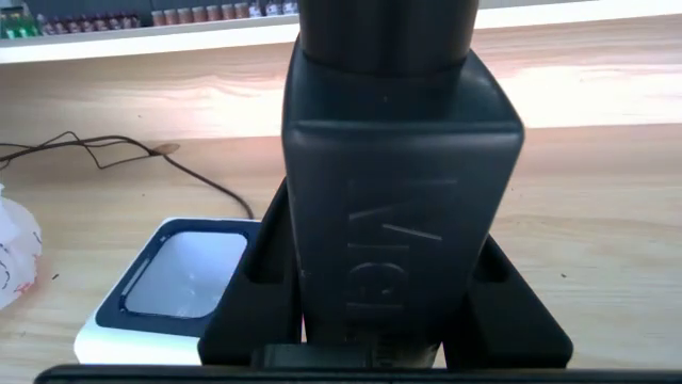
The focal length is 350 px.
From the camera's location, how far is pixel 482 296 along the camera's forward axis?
0.252ft

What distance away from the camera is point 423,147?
4.8cm

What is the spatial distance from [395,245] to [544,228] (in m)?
0.33

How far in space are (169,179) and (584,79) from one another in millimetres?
568

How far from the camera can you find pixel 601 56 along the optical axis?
441 millimetres

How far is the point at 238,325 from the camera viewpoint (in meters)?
0.07

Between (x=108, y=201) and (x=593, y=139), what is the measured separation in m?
0.63

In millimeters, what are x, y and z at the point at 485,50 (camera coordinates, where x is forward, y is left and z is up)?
(453, -189, 185)

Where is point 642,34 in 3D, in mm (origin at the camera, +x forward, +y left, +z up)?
(421, -365, 192)

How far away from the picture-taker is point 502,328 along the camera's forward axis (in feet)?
0.23

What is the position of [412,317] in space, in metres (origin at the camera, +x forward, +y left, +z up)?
(0.077, -0.016, -0.027)

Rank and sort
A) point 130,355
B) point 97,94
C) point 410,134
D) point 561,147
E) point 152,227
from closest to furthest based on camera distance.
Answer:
point 410,134 → point 130,355 → point 152,227 → point 561,147 → point 97,94

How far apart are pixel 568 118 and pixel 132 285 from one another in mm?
559

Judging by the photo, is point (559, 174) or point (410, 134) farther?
point (559, 174)

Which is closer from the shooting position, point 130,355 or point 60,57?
point 130,355

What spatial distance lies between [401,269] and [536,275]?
26.8cm

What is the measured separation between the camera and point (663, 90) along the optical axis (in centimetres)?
45.9

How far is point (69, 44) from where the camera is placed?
0.42m

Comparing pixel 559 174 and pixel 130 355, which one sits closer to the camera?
pixel 130 355

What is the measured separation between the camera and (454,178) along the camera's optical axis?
5.2 cm

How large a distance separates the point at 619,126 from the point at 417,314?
57.6 cm

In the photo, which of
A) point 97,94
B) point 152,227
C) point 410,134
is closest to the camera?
point 410,134

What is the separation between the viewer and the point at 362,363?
0.201 feet
